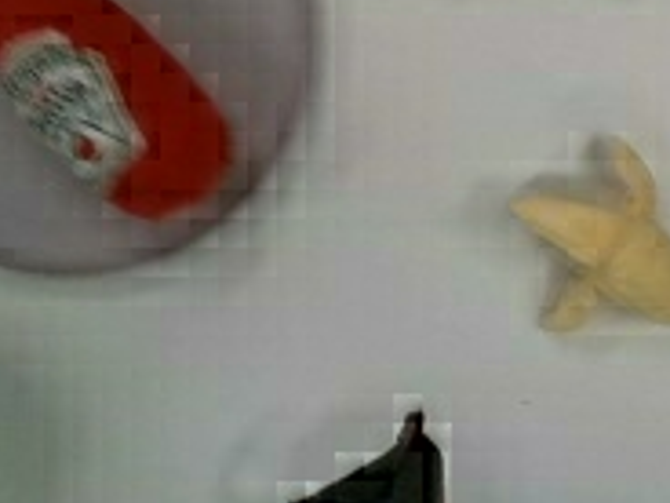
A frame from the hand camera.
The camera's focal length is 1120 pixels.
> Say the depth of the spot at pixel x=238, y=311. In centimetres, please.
Maybe 46.8 centimetres.
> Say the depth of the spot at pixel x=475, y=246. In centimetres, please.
The camera is 45.7 centimetres from the spot at pixel x=475, y=246.
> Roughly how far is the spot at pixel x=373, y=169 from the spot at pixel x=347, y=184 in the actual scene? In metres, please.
~0.012 metres
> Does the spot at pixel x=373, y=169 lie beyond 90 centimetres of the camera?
no
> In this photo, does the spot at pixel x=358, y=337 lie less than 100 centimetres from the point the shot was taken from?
yes
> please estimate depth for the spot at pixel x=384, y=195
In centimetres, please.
Approximately 46.2 centimetres.
